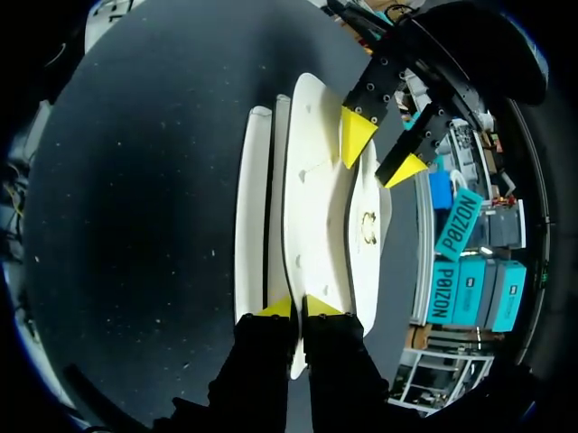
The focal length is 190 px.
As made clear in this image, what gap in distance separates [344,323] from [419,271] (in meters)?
0.98

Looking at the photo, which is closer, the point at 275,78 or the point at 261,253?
the point at 261,253

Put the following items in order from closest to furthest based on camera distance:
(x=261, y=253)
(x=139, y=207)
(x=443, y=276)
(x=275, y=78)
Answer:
1. (x=139, y=207)
2. (x=261, y=253)
3. (x=275, y=78)
4. (x=443, y=276)

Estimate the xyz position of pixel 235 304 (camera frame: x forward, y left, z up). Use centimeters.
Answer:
(12.3, 4.6, -5.7)

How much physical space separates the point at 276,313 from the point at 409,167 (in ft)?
0.45

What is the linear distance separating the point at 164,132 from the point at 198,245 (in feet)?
0.27

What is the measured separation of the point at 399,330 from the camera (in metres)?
0.39

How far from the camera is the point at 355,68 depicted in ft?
1.01

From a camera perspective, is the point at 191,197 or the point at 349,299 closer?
the point at 191,197

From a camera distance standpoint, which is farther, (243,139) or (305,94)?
(243,139)

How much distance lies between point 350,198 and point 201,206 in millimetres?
103

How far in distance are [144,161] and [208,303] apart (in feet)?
0.33

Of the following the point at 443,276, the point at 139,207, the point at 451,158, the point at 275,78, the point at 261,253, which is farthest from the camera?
the point at 451,158

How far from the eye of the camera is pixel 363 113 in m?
0.10

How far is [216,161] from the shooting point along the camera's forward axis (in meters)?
0.12

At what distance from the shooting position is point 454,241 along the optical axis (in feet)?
2.29

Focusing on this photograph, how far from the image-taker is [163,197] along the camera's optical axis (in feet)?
0.31

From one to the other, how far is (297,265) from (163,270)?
83 mm

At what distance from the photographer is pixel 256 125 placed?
141 millimetres

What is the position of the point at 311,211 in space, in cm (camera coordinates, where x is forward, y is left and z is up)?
(11.3, -0.7, 0.7)

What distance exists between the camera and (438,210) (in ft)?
2.69

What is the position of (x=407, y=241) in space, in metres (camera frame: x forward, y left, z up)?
(0.402, -0.258, -0.041)

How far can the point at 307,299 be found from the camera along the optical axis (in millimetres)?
98
